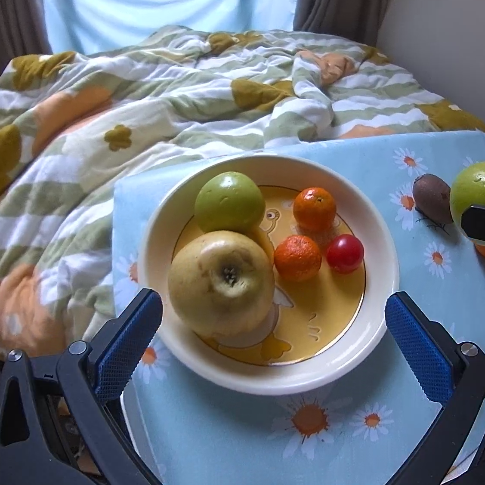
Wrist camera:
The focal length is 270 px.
Q1. To grab the cherry tomato at (344, 253) from the side while staying clear of the yellow apple, approach from its right or left side, camera's view? Return JSON.
A1. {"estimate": "right"}

Q2. After a quarter turn to the right, which edge would the cherry tomato at (344, 253) be closer to, the top or bottom? Return JSON.
A2. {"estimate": "bottom"}

Q3. Suppose the bowl at (380, 220) and a cup placed at the exact middle of the image trade positions. Which way does the cup travel, left or right? Return JSON.
A3. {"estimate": "right"}

